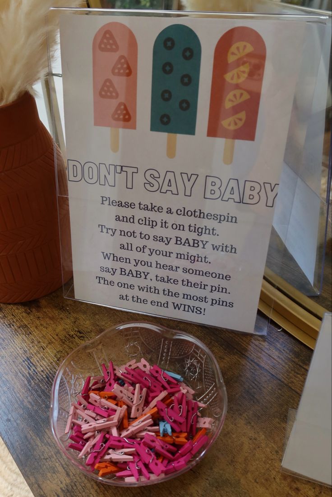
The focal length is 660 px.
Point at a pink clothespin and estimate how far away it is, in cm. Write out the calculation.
Location: (99, 425)
Edges: (81, 429), (116, 421)
Size in pixels = √((116 - 81)² + (429 - 421)²) = 36 px
Physical size ≈ 2.8 cm
Depth = focal length × physical size / size in pixels = 660 × 2.8 / 36 = 51.3 cm
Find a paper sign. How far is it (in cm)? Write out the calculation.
Location: (174, 158)
Edges: (172, 318), (179, 19)
Size in pixels = √((179 - 172)² + (318 - 19)²) = 299 px
Physical size ≈ 24.1 cm
Depth = focal length × physical size / size in pixels = 660 × 24.1 / 299 = 53.2 cm
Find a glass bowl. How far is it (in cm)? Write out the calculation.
Location: (154, 352)
Edges: (51, 394), (218, 367)
Size in pixels = √((218 - 51)² + (394 - 367)²) = 169 px
Physical size ≈ 14.5 cm
Depth = focal length × physical size / size in pixels = 660 × 14.5 / 169 = 56.6 cm
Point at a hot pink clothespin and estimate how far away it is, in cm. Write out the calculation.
Location: (191, 417)
Edges: (192, 400), (192, 436)
Size in pixels = 436 - 400 = 36 px
Physical size ≈ 2.8 cm
Depth = focal length × physical size / size in pixels = 660 × 2.8 / 36 = 51.3 cm
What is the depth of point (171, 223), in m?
0.559
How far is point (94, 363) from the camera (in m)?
0.567
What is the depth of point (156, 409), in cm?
51.9
